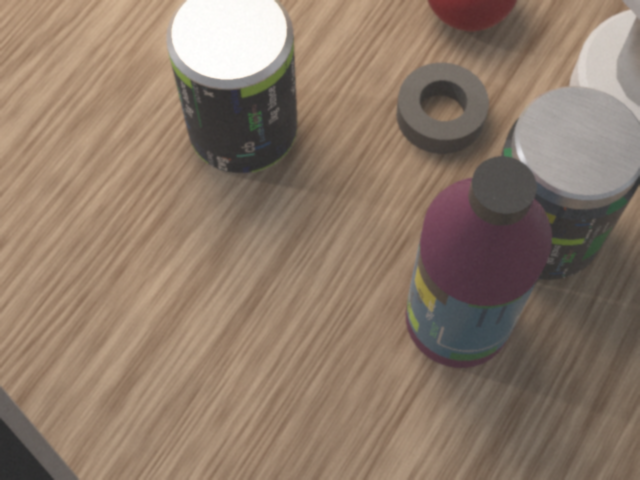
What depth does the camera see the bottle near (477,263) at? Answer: It's roughly 49.3 cm from the lens.
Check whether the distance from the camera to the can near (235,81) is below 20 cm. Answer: Nope
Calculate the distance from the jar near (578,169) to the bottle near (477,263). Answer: I'd say 9.4 cm.
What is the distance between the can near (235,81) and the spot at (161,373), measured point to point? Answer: It comes to 18.2 cm.
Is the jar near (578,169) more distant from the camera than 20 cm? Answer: Yep
